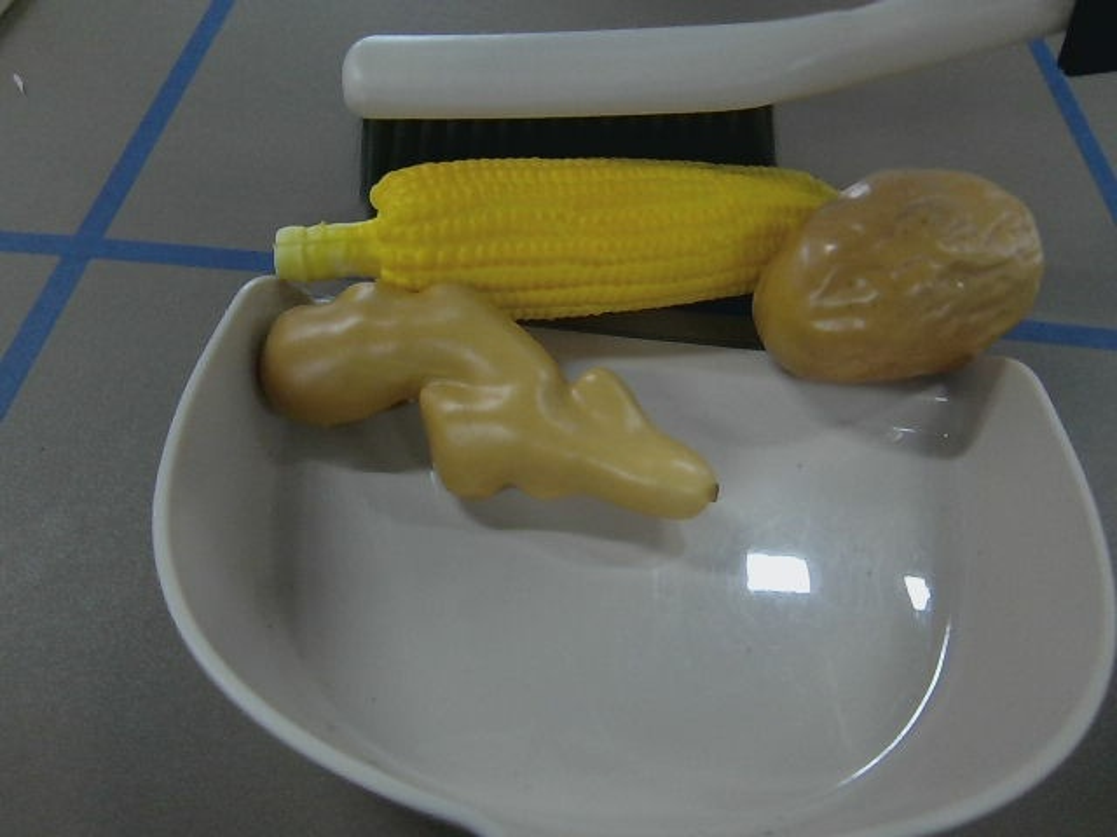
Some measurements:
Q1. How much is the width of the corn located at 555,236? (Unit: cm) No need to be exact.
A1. 5 centimetres

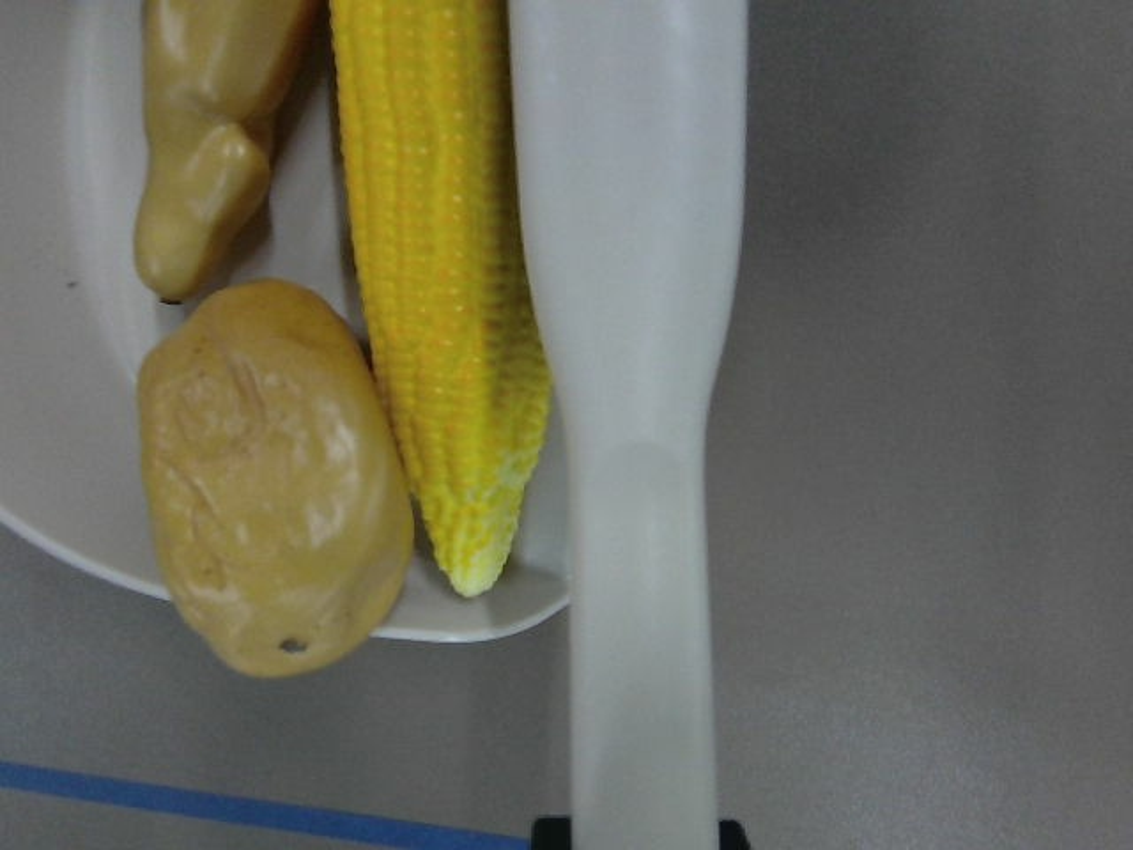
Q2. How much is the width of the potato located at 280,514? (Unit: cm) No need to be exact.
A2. 5 centimetres

